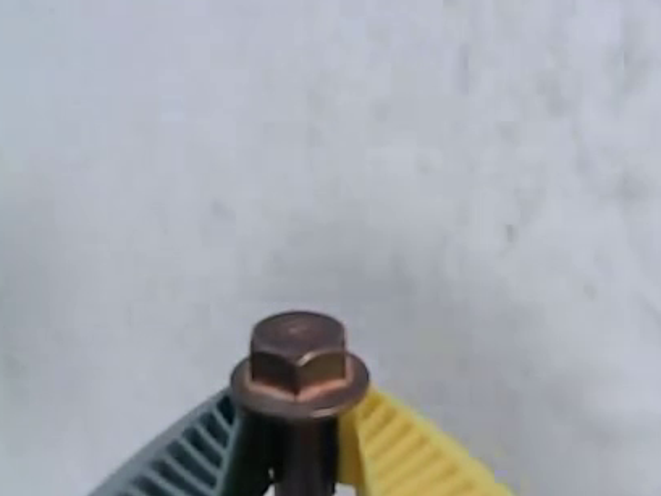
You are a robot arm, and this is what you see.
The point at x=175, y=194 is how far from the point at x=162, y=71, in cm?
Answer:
4.1cm
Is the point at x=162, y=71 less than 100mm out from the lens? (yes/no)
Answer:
No
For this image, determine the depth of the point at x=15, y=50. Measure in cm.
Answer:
25.1cm
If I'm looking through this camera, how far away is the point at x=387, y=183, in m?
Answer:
0.246m
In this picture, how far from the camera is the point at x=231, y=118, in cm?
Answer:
24.8cm
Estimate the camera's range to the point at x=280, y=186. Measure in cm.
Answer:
24.7cm
